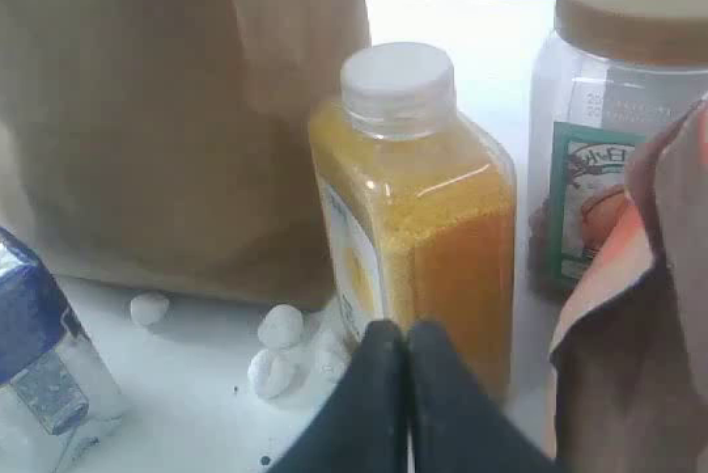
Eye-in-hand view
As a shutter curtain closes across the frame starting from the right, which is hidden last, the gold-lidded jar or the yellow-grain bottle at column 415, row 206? The yellow-grain bottle.
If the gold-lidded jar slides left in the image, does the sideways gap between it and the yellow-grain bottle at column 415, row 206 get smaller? Yes.
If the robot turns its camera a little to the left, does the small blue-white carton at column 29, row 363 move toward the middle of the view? Yes.
